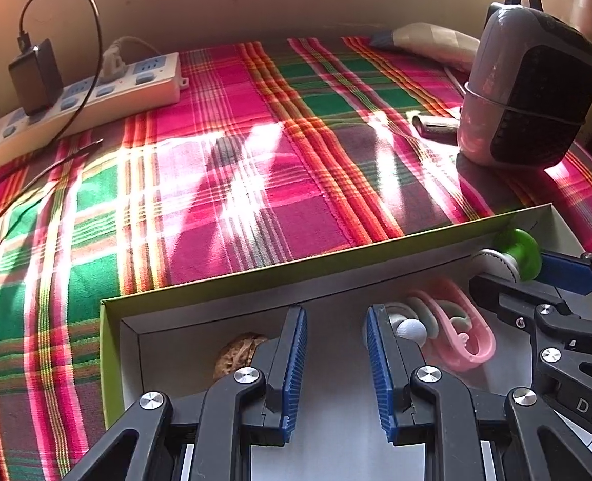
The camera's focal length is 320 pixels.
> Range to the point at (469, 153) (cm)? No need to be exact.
approximately 21 centimeters
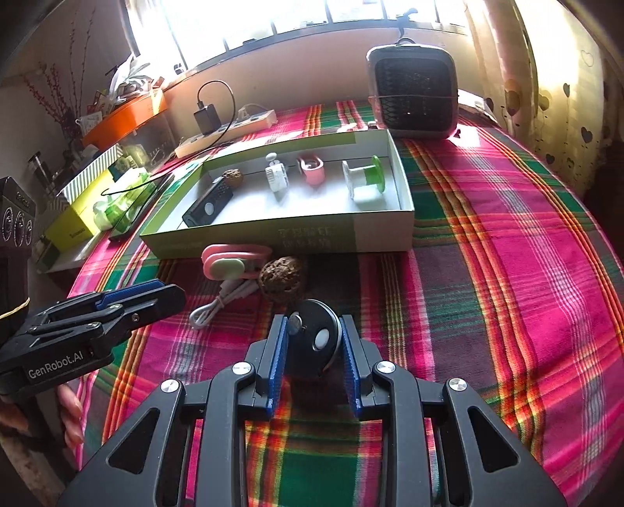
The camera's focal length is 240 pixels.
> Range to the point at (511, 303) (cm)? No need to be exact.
approximately 11 centimeters
